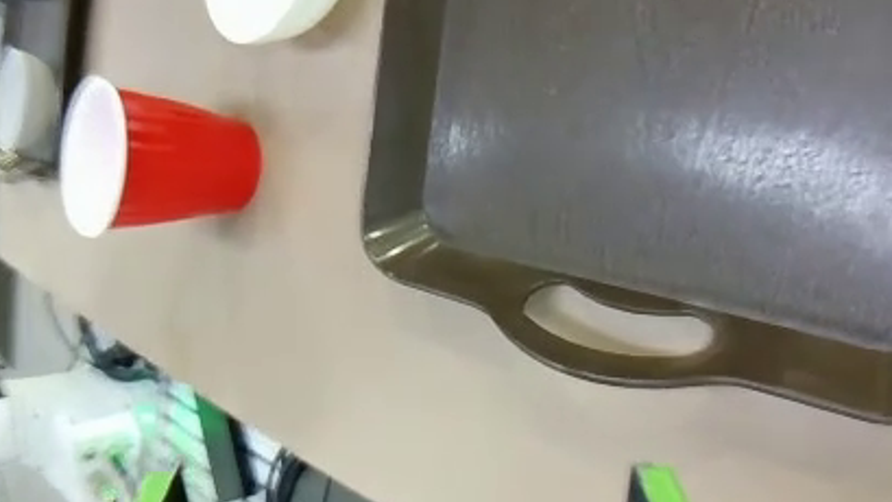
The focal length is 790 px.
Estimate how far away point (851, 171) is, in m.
0.240
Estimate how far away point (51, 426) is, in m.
0.899
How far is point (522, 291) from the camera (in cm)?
33.8
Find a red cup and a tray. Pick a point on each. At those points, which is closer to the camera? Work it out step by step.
Red cup: pixel (147, 158), depth ≈ 43.9 cm
Tray: pixel (694, 79), depth ≈ 28.5 cm
Comparison: 28.5 < 43.9
Closer: tray
